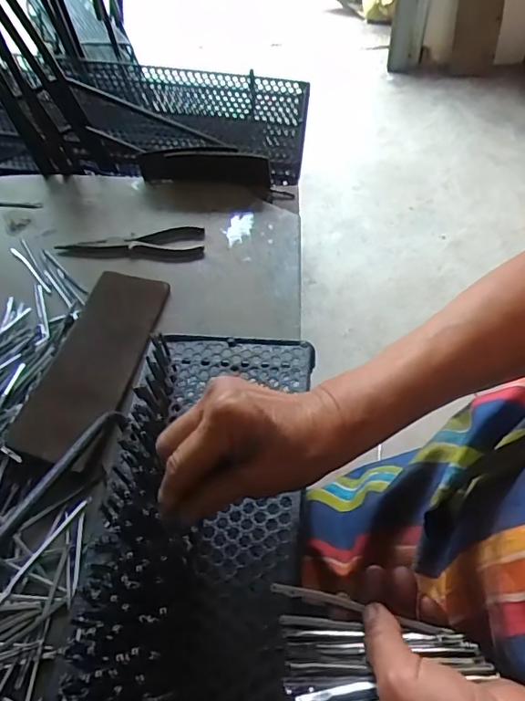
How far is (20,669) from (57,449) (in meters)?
0.172

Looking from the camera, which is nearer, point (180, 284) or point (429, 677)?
point (429, 677)

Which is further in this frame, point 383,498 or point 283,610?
point 383,498

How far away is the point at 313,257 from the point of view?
1.420 meters

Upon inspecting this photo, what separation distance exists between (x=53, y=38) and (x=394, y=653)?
90.6 centimetres

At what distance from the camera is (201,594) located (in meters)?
0.341

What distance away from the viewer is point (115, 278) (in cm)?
61.8

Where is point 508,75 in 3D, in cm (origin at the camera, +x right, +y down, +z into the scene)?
(94.1, -105.2, 200.7)

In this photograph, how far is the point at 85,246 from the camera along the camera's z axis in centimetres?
68.5

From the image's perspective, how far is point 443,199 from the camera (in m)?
1.544

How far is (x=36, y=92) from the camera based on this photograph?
66.5 cm

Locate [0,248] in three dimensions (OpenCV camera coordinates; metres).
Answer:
(-0.347, -0.135, 0.694)

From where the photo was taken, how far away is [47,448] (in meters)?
0.478

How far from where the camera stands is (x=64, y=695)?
378 mm

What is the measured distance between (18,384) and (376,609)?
415 millimetres

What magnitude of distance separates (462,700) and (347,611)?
0.282ft

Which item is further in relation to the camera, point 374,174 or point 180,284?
point 374,174

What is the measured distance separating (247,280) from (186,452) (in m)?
0.365

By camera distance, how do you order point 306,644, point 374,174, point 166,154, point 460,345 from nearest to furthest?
point 306,644, point 460,345, point 166,154, point 374,174

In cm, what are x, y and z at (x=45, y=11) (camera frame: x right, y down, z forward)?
(-30.9, -48.1, 74.5)

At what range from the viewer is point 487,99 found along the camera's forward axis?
6.267 ft

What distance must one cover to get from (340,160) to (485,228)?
523 mm

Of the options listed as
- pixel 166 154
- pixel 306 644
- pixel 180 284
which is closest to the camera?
pixel 306 644
